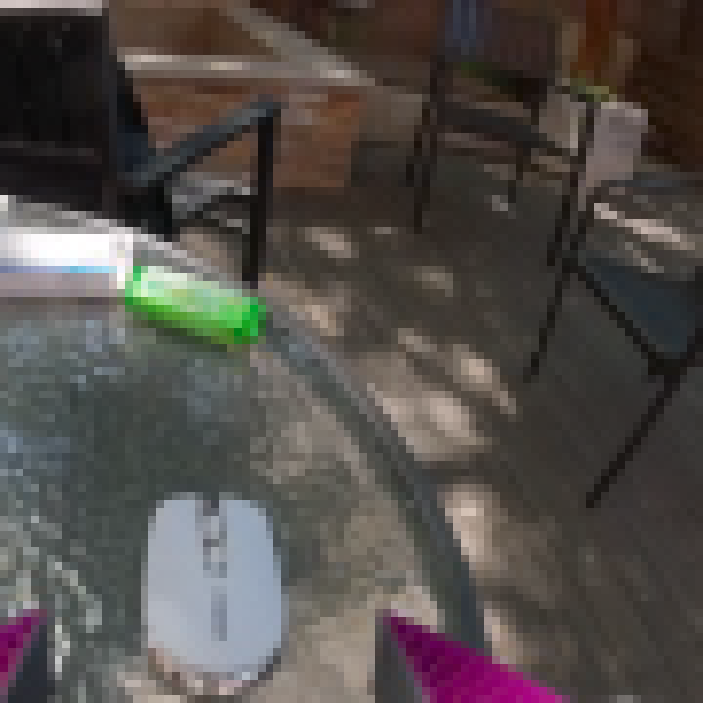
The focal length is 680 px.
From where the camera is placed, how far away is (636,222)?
3.341 m

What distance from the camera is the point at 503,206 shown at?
2.976m

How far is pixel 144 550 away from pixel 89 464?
0.060 meters

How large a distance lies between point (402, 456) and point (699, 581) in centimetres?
137.8

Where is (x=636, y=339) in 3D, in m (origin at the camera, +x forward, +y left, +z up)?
(1.368, -0.614, 0.028)

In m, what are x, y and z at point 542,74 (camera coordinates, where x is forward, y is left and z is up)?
(2.779, -0.895, 1.210)

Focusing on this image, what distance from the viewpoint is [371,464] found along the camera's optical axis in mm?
374

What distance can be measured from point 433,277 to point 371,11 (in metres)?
2.869

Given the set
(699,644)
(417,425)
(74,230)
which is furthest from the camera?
(417,425)

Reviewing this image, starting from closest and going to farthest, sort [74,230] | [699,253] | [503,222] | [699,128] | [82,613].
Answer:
[82,613], [74,230], [503,222], [699,253], [699,128]

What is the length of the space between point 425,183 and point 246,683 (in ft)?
7.497

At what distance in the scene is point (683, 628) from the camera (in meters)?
1.266

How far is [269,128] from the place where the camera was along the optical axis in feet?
4.159

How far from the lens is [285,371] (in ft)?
1.387

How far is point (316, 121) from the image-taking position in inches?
95.11

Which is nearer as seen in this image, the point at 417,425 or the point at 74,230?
the point at 74,230

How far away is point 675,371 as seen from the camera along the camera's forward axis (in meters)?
1.285

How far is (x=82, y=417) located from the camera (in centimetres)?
34.9

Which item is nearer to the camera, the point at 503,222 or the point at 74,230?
the point at 74,230

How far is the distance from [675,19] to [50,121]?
5.821 meters

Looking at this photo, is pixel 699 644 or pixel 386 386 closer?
pixel 699 644

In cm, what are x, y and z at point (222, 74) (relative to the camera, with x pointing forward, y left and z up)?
(217.9, 40.7, 95.4)

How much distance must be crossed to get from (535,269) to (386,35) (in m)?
2.688
